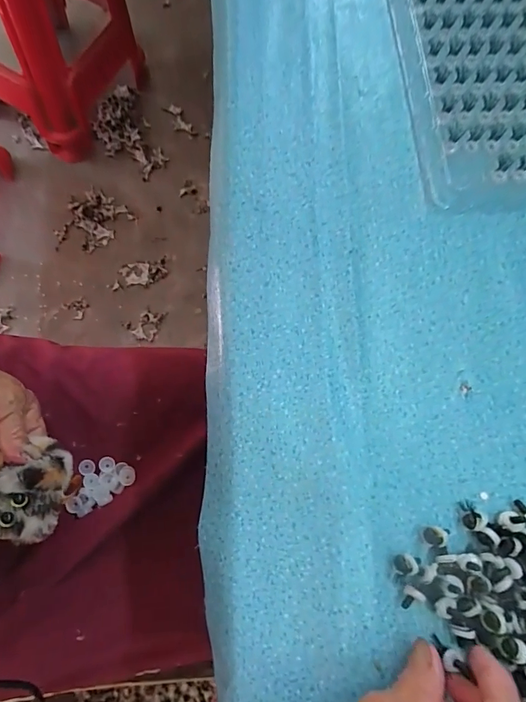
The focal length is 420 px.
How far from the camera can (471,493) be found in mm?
297

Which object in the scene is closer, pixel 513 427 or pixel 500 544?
pixel 500 544

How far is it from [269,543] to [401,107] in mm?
358

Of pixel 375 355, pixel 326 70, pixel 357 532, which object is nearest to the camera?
pixel 357 532

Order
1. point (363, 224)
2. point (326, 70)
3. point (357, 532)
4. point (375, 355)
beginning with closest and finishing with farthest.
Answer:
point (357, 532), point (375, 355), point (363, 224), point (326, 70)

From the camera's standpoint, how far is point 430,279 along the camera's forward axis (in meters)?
0.341

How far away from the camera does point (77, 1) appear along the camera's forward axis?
1.352m

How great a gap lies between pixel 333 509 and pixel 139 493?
0.212 meters

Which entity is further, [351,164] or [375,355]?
[351,164]

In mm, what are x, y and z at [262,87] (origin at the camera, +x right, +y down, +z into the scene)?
(-6, -209, 367)

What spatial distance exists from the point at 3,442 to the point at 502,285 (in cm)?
38.9

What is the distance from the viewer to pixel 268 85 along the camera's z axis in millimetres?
372

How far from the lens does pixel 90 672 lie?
1.125 feet

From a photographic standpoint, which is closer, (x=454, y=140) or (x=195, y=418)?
(x=454, y=140)

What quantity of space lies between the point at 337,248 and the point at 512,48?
9.38 inches

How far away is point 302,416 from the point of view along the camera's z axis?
0.289m

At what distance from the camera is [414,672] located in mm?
235

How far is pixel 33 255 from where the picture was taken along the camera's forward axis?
43.30 inches

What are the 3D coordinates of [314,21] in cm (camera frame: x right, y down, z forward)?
(3.7, -27.4, 39.7)

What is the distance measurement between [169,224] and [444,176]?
923mm

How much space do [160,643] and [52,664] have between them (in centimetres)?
10.0

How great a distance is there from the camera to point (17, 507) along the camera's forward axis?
0.280 metres

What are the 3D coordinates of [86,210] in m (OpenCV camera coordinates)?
(-0.495, -0.375, 1.134)
